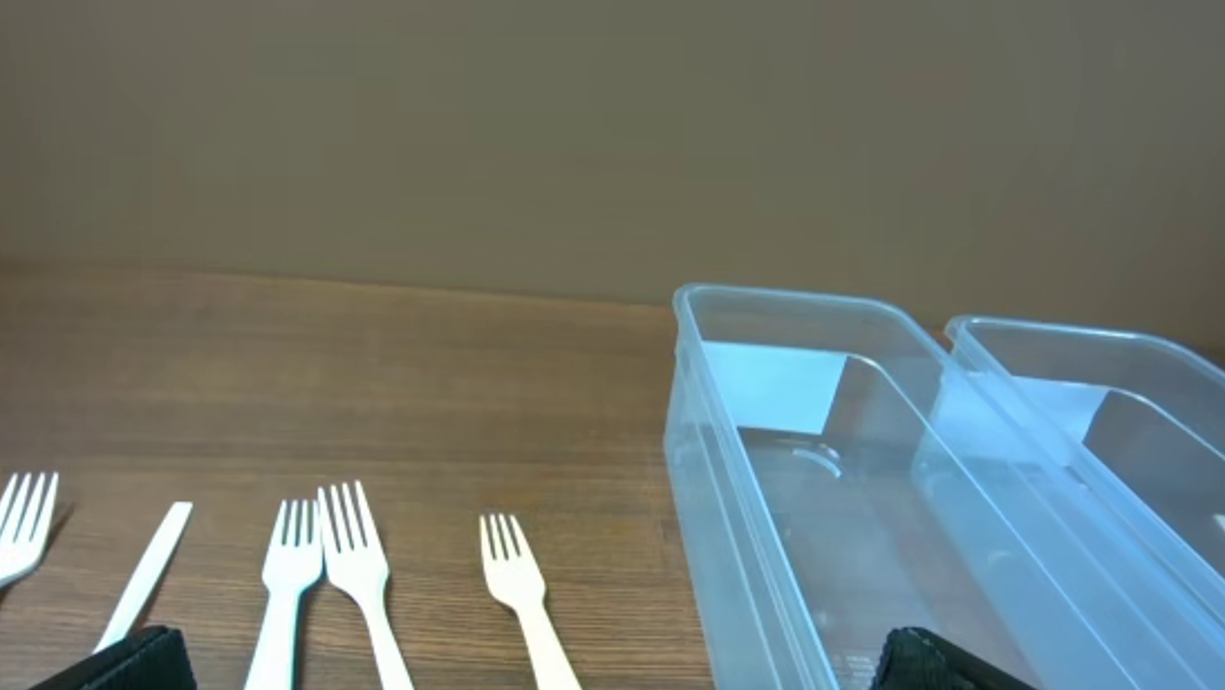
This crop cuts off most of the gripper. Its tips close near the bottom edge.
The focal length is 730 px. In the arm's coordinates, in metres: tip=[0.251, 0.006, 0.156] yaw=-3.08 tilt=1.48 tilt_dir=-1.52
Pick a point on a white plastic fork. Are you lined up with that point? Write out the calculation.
White plastic fork: at (5, 558)
Where the gripper would land if it went straight down: below the image
Error right in the image ≈ -0.225 m
Error up in the image ≈ 0.175 m
Image right, in the arm's axes = (cos(yaw), sin(yaw)) = (cos(-3.08), sin(-3.08)) = (-0.998, -0.062)
Image up, in the arm's axes = (-sin(yaw), cos(yaw)) = (0.062, -0.998)
Move = error right × image right + error up × image up = -0.225 × (-0.998, -0.062) + 0.175 × (0.062, -0.998) = (0.235, -0.161) m
Target = tip + move = (0.251, 0.006) + (0.235, -0.161) = (0.486, -0.155) m
Distance to move = √(0.235² + (-0.161)²) = 0.285 m
Lined up (within 0.02 m)? 0.285 ≥ 0.02, so no
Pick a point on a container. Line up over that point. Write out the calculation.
Container: at (881, 507)
Where the gripper would land if it went straight down: below the image
Error right in the image ≈ 0.210 m
Error up in the image ≈ 0.258 m
Image right, in the arm's axes = (cos(yaw), sin(yaw)) = (cos(-3.08), sin(-3.08)) = (-0.998, -0.062)
Image up, in the arm's axes = (-sin(yaw), cos(yaw)) = (0.062, -0.998)
Move = error right × image right + error up × image up = 0.210 × (-0.998, -0.062) + 0.258 × (0.062, -0.998) = (-0.194, -0.271) m
Target = tip + move = (0.251, 0.006) + (-0.194, -0.271) = (0.057, -0.265) m
Distance to move = √((-0.194)² + (-0.271)²) = 0.333 m
Lined up before the move (within 0.02 m)? 0.333 ≥ 0.02, so no
